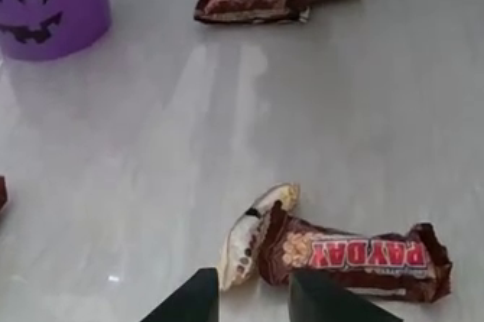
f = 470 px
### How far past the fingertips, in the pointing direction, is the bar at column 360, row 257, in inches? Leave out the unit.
4.6

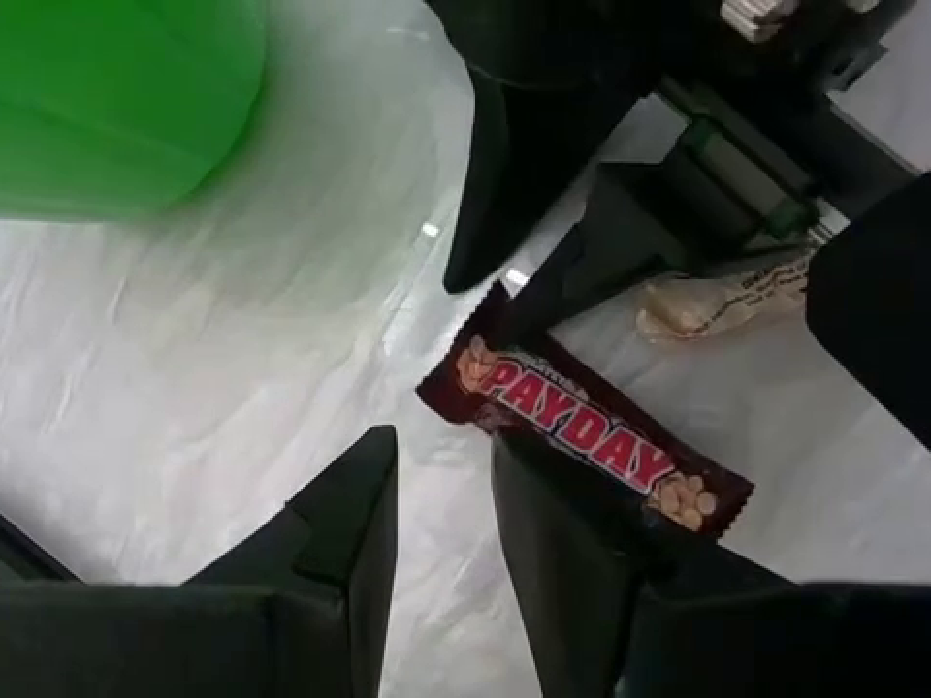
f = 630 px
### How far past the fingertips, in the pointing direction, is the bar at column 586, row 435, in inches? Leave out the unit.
2.9

